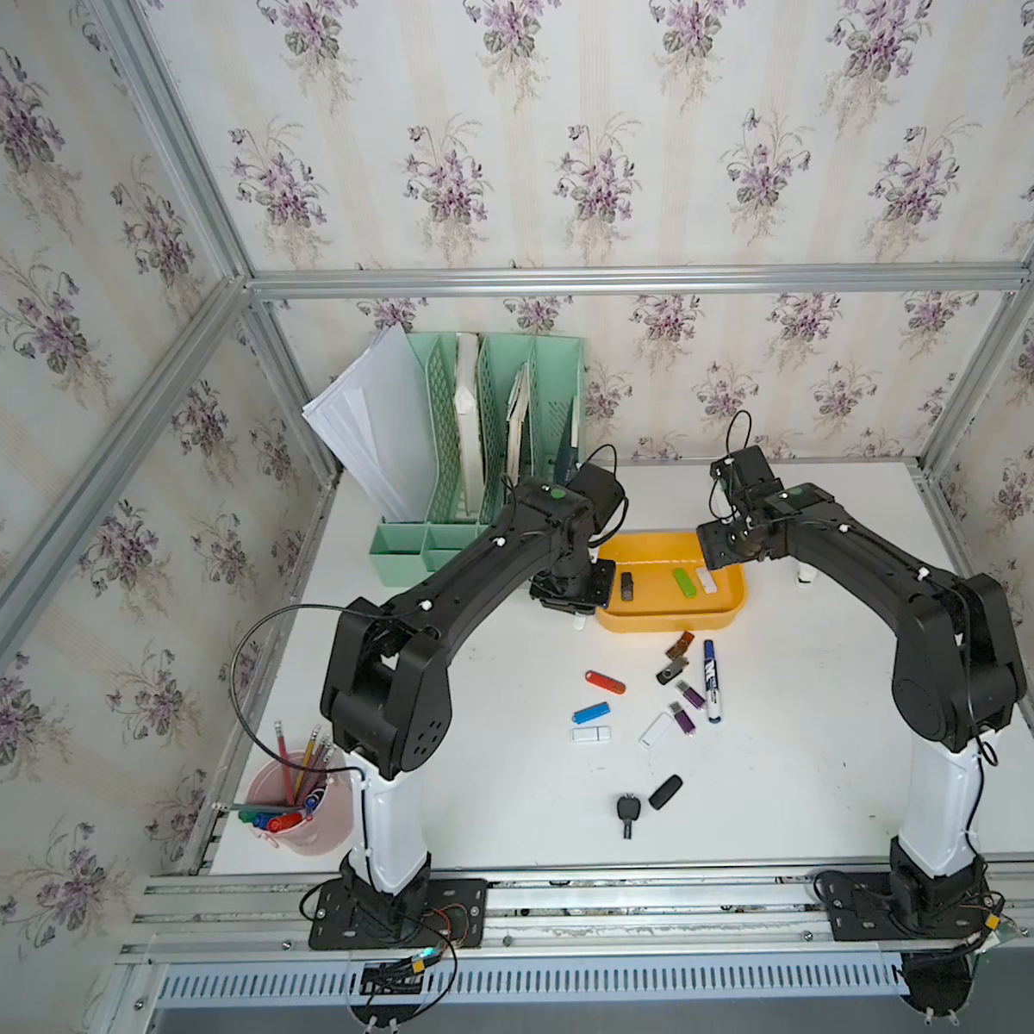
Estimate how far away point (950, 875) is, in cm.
63.7
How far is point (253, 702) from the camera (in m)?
0.966
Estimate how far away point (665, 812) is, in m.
0.827
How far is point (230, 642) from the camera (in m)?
0.954
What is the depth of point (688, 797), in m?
0.840
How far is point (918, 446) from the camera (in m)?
1.266
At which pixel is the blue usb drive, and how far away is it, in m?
(600, 711), 0.912 m
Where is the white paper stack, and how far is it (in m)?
(379, 413), 0.960 m
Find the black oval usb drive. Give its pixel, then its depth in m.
(674, 782), 0.846 m
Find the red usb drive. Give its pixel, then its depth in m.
(601, 680), 0.945 m
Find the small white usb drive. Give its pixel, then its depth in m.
(579, 734), 0.882 m
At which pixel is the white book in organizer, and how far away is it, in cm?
(467, 402), 94.5 cm
